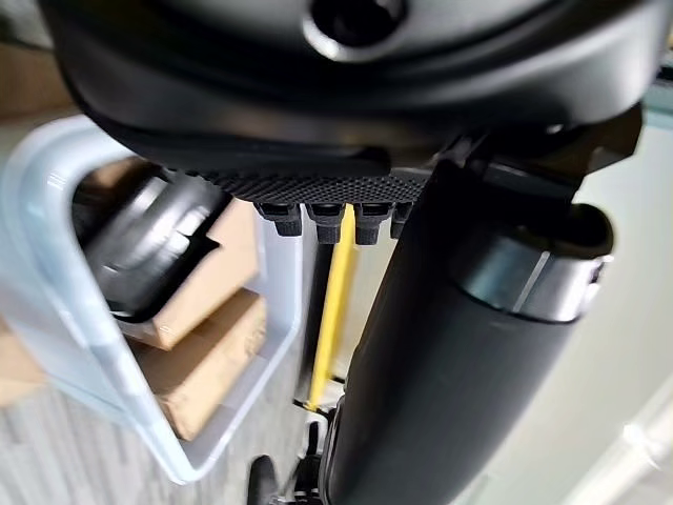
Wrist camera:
Query: the camera and the surface at 386,469 more than 1.6 in apart?
Options: No | Yes
Result: Yes
Query: I need to know: is the surface at 423,429 over 7 in from the camera?
Options: No | Yes
Result: No
Query: What depth would a depth sensor at the camera report for the surface at 255,260?
Options: 7 in | 13 in | 23 in | 40 in
Result: 23 in
Query: Checking: how far is the surface at 375,349 from my camera right now?
Options: 3 in | 4 in
Result: 3 in
Query: Do you think the surface at 434,409 or the surface at 474,24 is closer to the camera?
Options: the surface at 474,24 | the surface at 434,409
Result: the surface at 474,24
Query: depth of the surface at 22,210
Options: 17 in | 8 in
Result: 8 in
